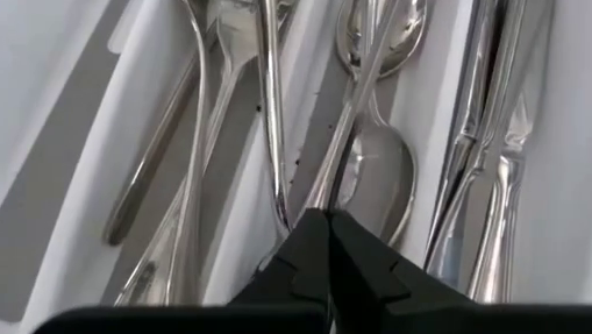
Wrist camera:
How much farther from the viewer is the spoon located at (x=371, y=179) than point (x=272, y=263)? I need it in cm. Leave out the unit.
8.3
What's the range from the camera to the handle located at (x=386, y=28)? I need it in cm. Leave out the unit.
16.7
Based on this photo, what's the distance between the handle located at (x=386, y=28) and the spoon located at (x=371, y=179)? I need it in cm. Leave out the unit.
6.8
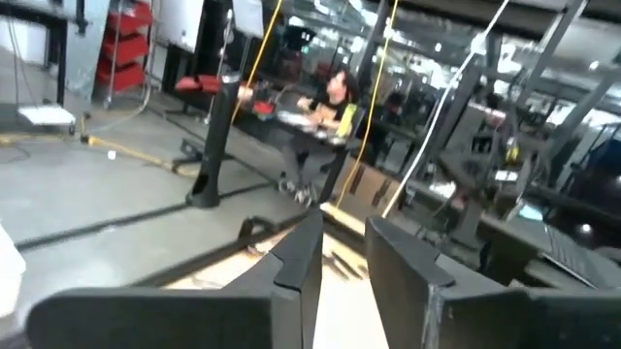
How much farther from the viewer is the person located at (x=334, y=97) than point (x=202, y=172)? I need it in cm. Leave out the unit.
53.9
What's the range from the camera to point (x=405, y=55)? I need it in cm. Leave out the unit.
341.3
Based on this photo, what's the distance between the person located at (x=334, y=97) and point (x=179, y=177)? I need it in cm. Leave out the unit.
160.9
